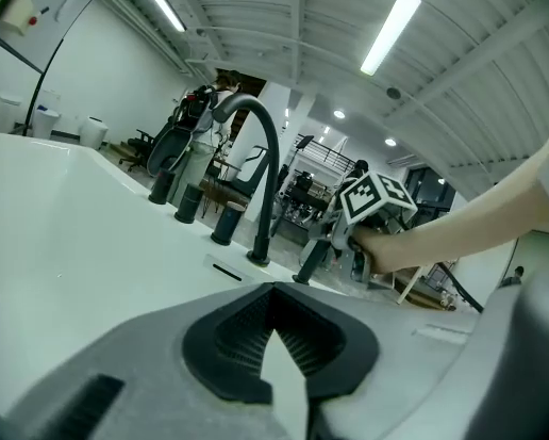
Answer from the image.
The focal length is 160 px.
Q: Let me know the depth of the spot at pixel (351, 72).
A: About 175.7 centimetres.
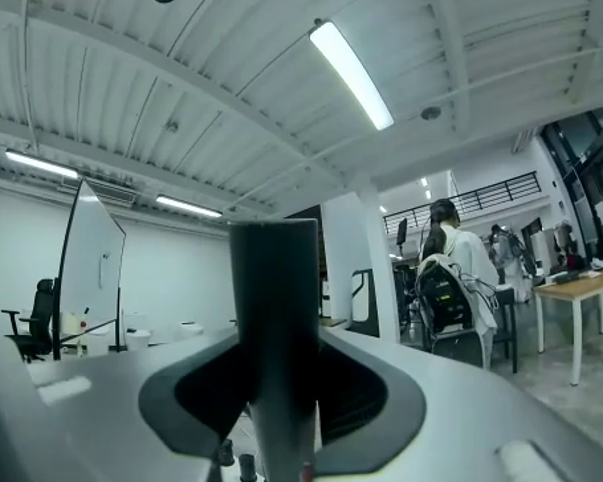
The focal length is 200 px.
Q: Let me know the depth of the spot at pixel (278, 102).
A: About 172.5 centimetres.
